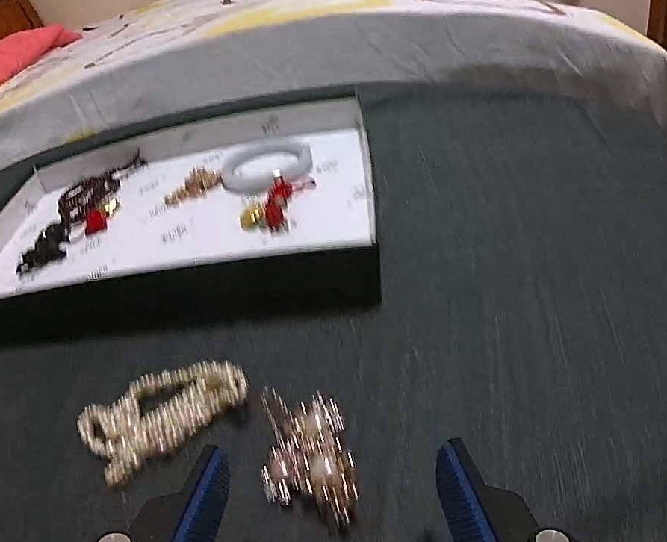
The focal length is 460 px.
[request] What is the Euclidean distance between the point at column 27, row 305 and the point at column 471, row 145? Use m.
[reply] 0.334m
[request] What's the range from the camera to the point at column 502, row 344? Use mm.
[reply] 192mm
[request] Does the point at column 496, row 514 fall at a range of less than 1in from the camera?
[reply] no
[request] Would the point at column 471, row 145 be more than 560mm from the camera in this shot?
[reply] no
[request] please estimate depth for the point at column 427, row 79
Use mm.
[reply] 494mm
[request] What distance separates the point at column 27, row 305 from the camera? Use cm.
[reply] 22.1cm
